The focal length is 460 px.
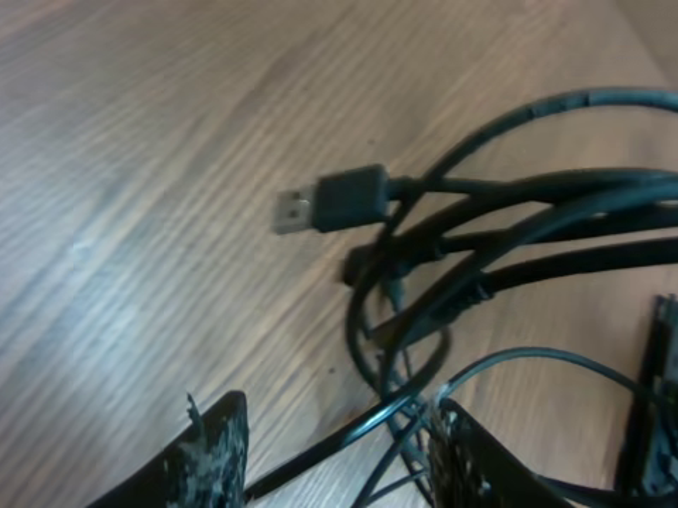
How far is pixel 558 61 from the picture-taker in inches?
22.61

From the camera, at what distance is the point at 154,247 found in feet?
0.889

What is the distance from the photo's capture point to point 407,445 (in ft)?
1.062

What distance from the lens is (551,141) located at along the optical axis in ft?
1.703

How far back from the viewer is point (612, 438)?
0.449 metres

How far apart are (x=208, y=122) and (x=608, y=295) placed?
45.7cm

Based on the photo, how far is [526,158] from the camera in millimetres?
487

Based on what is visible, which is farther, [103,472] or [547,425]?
[547,425]

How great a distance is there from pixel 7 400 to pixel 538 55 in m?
0.608

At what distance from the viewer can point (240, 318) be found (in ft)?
0.942

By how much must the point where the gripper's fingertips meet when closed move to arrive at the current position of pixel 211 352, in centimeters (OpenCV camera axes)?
(-7.6, 2.4, 17.8)

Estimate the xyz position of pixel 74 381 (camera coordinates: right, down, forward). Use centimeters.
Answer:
(-13.6, 6.5, 23.5)

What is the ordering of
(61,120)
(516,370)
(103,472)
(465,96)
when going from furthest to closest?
(465,96) → (516,370) → (61,120) → (103,472)

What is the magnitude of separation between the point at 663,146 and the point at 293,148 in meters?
0.632

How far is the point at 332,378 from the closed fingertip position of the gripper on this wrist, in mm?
220

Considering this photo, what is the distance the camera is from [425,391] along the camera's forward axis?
0.346 metres

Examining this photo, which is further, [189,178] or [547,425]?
[547,425]

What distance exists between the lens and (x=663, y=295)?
572mm

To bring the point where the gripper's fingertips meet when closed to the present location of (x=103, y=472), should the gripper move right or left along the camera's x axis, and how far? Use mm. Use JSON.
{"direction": "left", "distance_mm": 120}

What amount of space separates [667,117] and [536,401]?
1.904 ft

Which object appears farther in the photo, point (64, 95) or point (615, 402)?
point (615, 402)

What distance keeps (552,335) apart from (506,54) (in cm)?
31.5

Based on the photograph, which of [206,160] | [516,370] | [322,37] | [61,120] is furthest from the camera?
[516,370]

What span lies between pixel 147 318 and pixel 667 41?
0.870m

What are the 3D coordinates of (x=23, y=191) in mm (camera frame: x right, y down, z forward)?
(-167, -33, 244)

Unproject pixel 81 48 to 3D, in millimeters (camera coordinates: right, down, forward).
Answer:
(-156, -124, 277)

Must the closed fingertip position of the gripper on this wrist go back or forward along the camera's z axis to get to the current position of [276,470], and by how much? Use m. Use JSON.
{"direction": "forward", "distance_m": 0.172}
